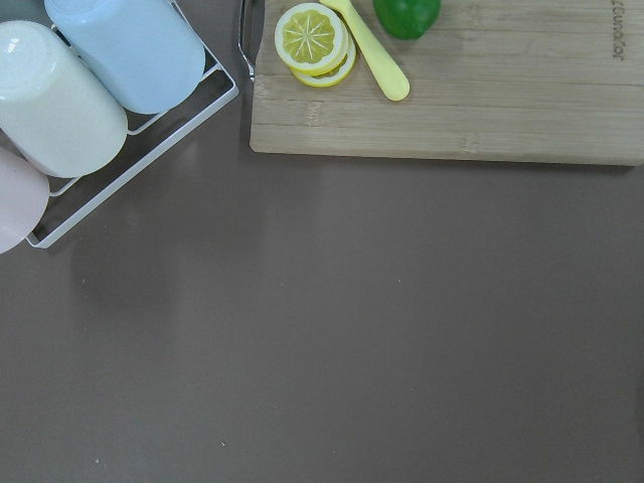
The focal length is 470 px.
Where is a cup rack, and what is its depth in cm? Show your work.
Location: (153, 135)
Opposite edges: (27, 240), (222, 66)
Size in the image = sqrt((222 - 27)^2 + (240 - 66)^2) = 261 px
Physical size ≈ 23.2 cm
Distance from the camera = focal length * physical size / size in the image = 470 * 23.2 / 261 = 41.8 cm
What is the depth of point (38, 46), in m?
0.268
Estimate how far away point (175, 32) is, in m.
0.307
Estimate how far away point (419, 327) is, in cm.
39.0
